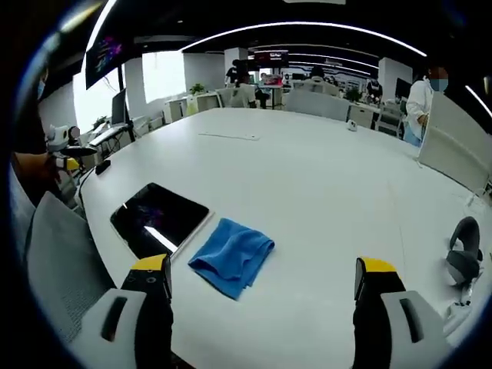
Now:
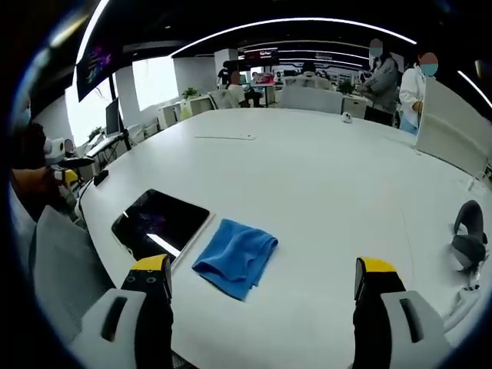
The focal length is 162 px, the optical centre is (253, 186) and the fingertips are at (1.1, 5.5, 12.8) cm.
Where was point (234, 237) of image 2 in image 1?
[232, 236]
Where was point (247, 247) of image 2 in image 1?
[244, 247]
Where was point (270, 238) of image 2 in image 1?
[267, 240]
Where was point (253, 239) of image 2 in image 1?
[250, 240]
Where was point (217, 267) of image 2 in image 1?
[212, 265]
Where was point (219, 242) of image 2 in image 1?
[217, 241]
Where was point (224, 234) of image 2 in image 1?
[222, 233]
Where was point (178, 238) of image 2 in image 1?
[176, 234]
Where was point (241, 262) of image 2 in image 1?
[237, 261]
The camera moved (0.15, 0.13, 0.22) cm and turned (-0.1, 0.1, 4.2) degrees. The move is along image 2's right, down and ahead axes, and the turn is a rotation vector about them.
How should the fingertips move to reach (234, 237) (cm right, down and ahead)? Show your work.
Same point in image 1: (232, 236)
Lens distortion: small
With the camera's turn undone = (232, 236) rotated by (0.1, -0.1, -4.2) degrees = (235, 237)
Disparity in x = 235 - 234 = 1 px, too small to triangulate
Depth by eye ≈ 22.4 cm
Right of the camera ≈ -2.7 cm
Down from the camera ≈ 7.3 cm
Offset = (right, down, depth) - fingertips = (-2.7, 7.3, 22.4) - (1.1, 5.5, 12.8) = (-3.8, 1.8, 9.6) cm
Between the fingers? no
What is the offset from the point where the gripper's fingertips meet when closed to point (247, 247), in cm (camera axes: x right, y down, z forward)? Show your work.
Same point in image 1: (244, 247)
Lens distortion: small
With the camera's turn undone = (244, 247) rotated by (0.1, -0.1, -4.2) degrees = (248, 247)
Disparity in x = 248 - 247 = 1 px, too small to triangulate
Depth by eye ≈ 21.5 cm
Right of the camera ≈ -0.8 cm
Down from the camera ≈ 8.4 cm
Offset = (right, down, depth) - fingertips = (-0.8, 8.4, 21.5) - (1.1, 5.5, 12.8) = (-1.9, 2.9, 8.7) cm
Between the fingers? no
